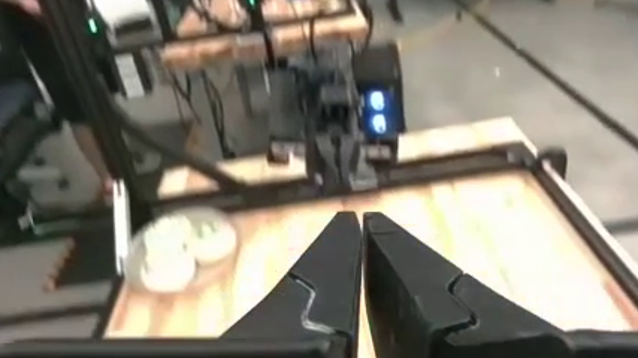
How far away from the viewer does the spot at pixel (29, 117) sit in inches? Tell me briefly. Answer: Roughly 38.2 inches from the viewpoint.
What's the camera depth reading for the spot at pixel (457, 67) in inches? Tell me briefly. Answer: 125.2 inches or so.
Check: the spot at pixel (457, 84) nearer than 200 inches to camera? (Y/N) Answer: Y
